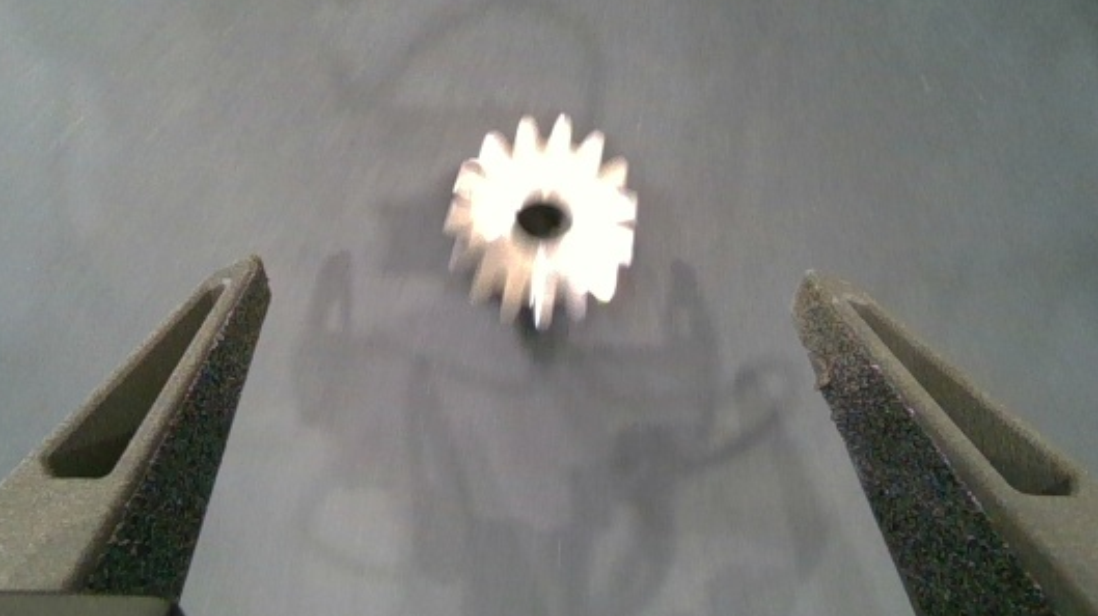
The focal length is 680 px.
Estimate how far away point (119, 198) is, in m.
0.204
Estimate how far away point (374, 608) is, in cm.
23.1
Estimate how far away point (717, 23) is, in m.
0.202
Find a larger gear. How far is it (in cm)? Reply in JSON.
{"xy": [542, 214], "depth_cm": 18.5}
